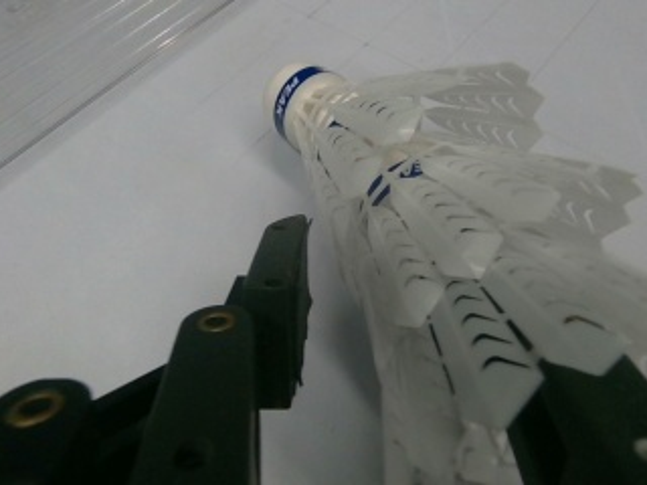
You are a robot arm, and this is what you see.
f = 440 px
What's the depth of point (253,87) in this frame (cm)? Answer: That's 16.6 cm.
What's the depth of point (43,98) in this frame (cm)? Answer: That's 16.9 cm.
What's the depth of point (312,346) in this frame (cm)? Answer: That's 11.9 cm.
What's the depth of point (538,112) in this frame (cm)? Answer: That's 15.0 cm.
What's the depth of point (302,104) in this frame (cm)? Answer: That's 12.6 cm.
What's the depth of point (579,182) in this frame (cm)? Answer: That's 12.6 cm.
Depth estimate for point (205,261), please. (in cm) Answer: About 13.3 cm.
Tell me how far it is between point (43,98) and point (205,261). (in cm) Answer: Roughly 10.1 cm.
